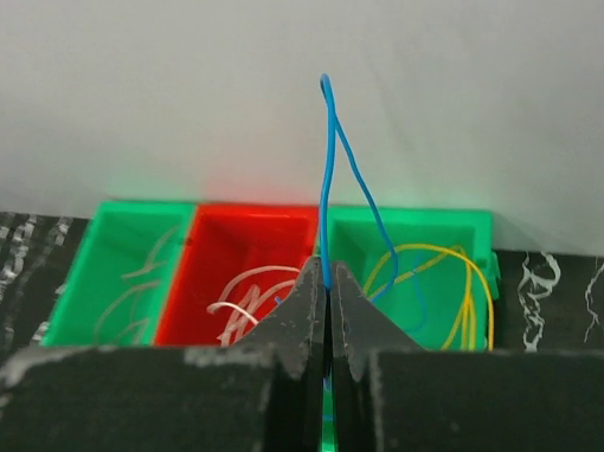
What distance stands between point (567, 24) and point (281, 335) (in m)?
0.145

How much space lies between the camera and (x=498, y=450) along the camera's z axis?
0.097 ft

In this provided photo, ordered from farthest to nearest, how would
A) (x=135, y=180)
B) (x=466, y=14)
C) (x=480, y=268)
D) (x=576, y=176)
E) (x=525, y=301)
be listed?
(x=135, y=180), (x=525, y=301), (x=480, y=268), (x=576, y=176), (x=466, y=14)

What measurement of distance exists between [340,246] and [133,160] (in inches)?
6.67

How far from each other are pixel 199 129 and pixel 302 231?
0.425 feet

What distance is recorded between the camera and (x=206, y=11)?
188 millimetres

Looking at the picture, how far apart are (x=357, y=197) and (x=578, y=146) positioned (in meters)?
0.148

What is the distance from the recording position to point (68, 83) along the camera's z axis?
0.269 metres

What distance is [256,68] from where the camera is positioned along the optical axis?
216mm

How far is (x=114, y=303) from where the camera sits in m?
0.464

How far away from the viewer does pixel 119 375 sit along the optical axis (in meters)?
0.034

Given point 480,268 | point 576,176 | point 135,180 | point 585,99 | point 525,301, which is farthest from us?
point 135,180

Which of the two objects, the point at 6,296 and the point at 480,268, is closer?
the point at 480,268

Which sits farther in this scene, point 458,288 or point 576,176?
point 458,288

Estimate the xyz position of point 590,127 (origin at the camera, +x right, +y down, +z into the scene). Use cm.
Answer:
(13.0, -4.4, 19.8)

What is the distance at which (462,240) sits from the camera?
0.312 meters

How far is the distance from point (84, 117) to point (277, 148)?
0.130m

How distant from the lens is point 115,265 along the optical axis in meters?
0.465

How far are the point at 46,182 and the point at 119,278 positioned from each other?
0.120 meters

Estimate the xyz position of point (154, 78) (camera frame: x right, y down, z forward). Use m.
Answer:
(-0.077, -0.077, 0.244)

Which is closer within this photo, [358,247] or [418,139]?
[418,139]

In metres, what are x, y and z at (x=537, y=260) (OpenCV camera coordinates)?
(0.179, 0.027, 0.343)

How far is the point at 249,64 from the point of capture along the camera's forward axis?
0.702ft
